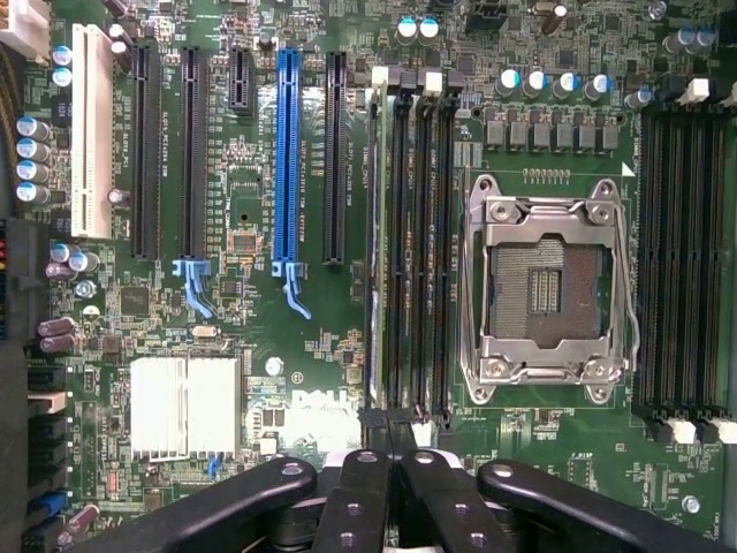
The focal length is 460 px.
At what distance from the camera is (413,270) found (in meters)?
0.203

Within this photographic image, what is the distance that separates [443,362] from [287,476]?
0.395 feet

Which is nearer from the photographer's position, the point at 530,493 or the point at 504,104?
the point at 530,493

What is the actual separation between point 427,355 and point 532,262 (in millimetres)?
63

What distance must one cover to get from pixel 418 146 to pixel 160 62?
12.0 cm

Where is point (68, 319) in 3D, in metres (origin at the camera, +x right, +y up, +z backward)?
(-0.132, -0.017, -0.198)

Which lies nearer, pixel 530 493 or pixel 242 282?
pixel 530 493

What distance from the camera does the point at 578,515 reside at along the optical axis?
0.275 feet

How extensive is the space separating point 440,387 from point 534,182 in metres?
0.103

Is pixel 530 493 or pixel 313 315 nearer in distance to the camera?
pixel 530 493

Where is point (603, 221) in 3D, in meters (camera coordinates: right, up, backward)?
(0.106, 0.027, -0.202)

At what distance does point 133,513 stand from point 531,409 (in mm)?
187

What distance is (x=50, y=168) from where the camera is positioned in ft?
0.643

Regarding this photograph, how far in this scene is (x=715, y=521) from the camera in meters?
0.215

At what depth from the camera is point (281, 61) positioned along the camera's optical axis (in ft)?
0.631

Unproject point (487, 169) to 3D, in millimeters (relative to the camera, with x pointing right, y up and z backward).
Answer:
(54, 51, -205)

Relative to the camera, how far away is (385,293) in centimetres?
20.2

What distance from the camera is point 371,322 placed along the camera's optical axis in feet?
0.667

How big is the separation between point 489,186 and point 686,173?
9.2 centimetres

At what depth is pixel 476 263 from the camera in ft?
0.669

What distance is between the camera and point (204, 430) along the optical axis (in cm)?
19.4
